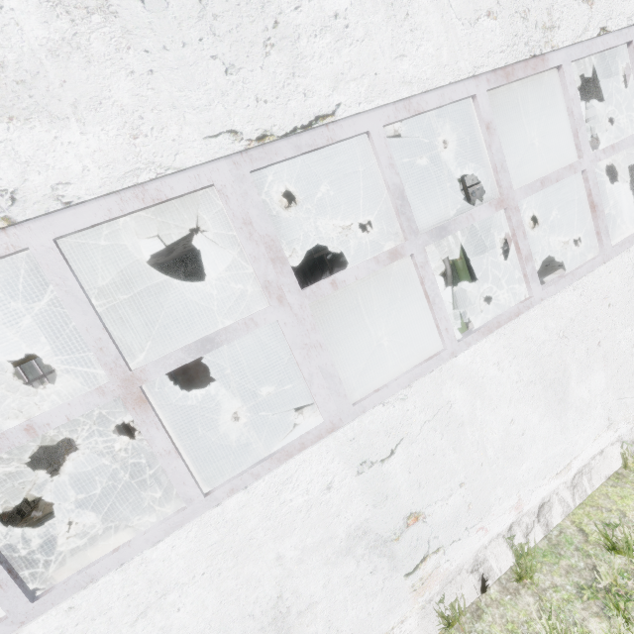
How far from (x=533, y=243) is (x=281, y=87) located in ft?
43.5

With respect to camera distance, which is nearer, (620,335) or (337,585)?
(337,585)

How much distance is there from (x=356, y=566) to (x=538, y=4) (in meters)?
6.01

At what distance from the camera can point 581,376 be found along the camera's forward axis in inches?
155

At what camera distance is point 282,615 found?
2848 mm

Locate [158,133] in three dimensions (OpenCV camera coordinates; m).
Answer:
(-1.15, -1.32, 2.29)

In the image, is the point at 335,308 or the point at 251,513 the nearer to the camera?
the point at 251,513

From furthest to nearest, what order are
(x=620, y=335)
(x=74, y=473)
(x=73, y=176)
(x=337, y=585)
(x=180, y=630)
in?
(x=74, y=473), (x=620, y=335), (x=337, y=585), (x=180, y=630), (x=73, y=176)

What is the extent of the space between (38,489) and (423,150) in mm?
24224

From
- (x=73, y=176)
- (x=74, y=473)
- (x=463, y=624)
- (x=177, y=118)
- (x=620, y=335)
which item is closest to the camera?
(x=73, y=176)

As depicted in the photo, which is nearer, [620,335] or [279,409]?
[620,335]

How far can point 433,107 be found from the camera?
304 cm

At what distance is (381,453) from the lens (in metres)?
3.07

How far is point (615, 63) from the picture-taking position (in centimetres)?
1237

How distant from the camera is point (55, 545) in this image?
8070mm

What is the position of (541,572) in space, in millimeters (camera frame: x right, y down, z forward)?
(2537, 2884, 3584)

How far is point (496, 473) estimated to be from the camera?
3.58 metres

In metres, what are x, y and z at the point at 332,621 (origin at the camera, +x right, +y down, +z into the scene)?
(0.15, 2.90, 3.02)

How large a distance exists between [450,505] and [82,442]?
18.1m

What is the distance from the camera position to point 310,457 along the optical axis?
2834 millimetres

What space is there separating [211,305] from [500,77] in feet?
61.0

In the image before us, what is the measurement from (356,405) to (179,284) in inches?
728

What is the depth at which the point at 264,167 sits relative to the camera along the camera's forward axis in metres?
2.62
